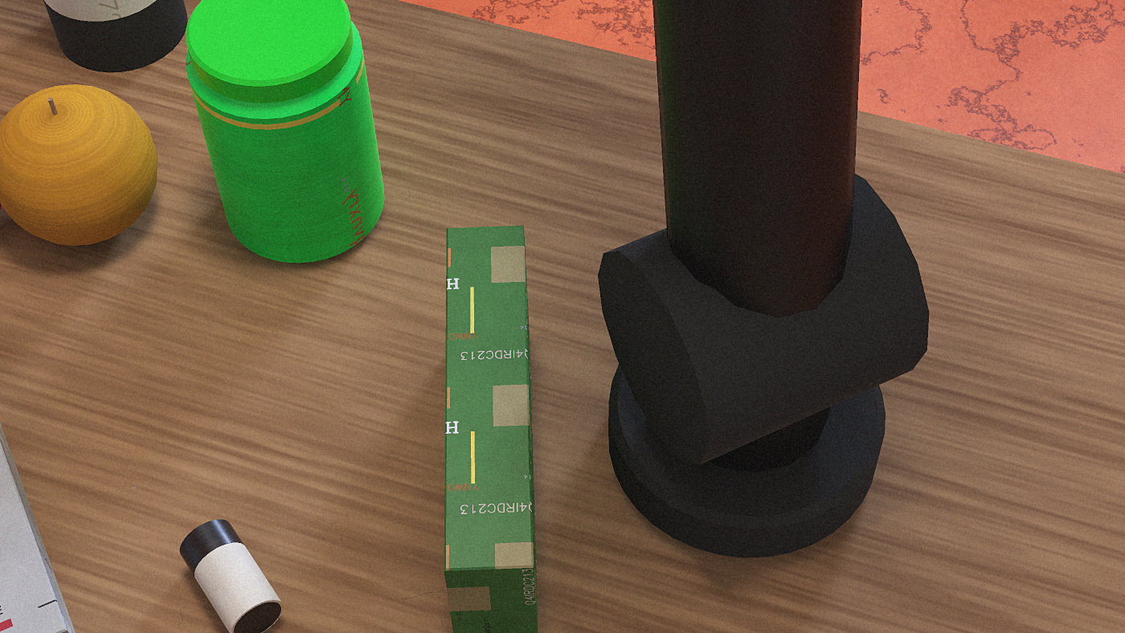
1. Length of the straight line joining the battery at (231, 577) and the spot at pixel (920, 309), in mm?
~320 mm
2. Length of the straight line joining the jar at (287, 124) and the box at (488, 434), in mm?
~189 mm
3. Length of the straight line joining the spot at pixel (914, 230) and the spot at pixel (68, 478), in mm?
~447 mm
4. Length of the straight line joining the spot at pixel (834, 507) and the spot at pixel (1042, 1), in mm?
~1349 mm
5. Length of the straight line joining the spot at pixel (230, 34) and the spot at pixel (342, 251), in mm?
~137 mm
